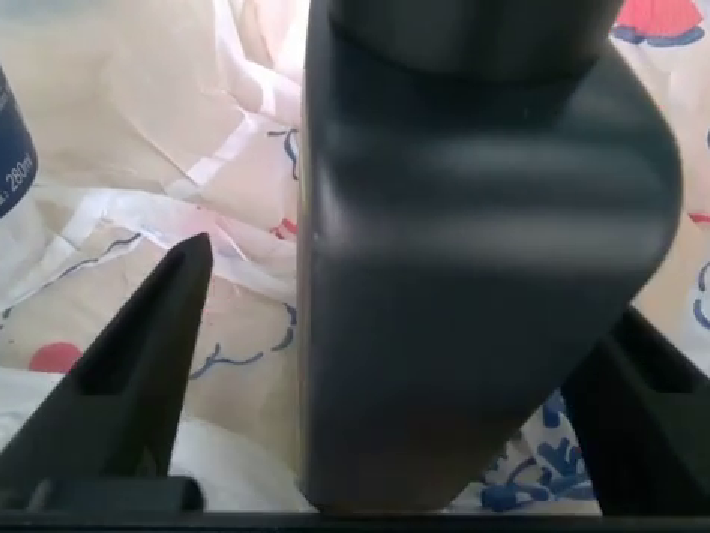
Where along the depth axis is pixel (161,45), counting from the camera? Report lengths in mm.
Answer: Roughly 208 millimetres from the viewpoint.
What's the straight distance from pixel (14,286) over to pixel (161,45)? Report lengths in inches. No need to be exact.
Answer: Somewhere around 5 inches.
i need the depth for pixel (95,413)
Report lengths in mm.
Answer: It's about 72 millimetres away.
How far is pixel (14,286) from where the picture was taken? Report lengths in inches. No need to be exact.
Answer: Depth: 6 inches.
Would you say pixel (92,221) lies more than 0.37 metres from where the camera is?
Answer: no
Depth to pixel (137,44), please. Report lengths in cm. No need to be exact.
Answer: Maybe 20 centimetres.
